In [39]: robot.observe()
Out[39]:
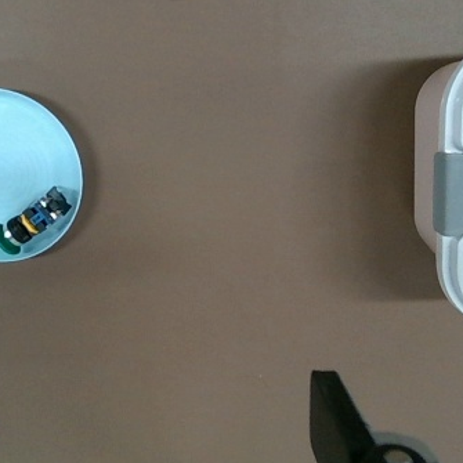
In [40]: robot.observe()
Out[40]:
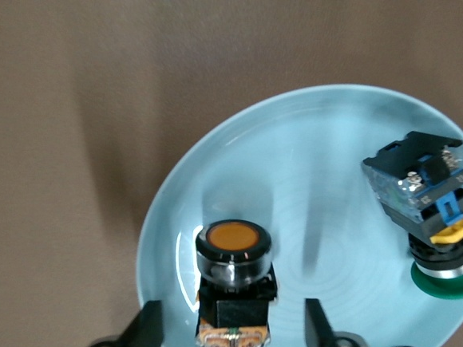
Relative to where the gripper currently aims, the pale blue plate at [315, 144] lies 1.6 in right and 3.5 in up.
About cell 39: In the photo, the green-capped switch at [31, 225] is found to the left of the gripper.
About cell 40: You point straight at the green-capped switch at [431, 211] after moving 3.5 in right and 2.3 in up.
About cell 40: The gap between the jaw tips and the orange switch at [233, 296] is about 1.3 in.
